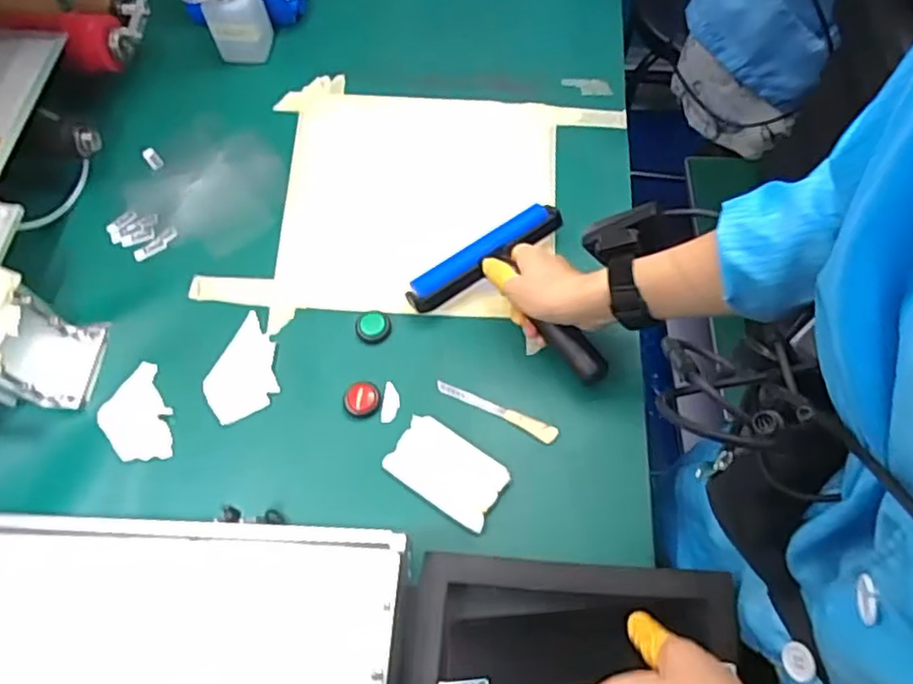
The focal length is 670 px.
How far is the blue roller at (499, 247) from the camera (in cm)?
59.6
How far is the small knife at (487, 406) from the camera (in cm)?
58.5
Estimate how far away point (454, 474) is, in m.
0.552
